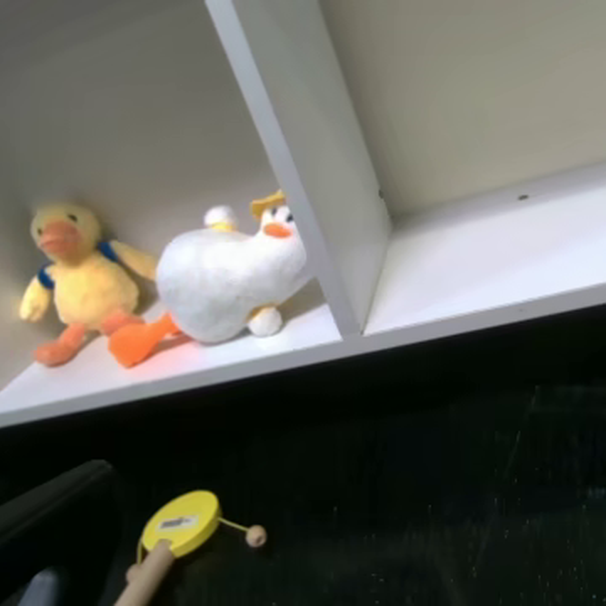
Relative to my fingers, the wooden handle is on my left.
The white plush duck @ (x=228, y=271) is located 27 centimeters from the end effector's fingertips.
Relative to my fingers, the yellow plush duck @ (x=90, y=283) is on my left.
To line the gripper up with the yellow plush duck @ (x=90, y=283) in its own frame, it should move 25 centimeters to the left and 12 centimeters down.
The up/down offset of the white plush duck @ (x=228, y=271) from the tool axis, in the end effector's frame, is 7 centimeters down.
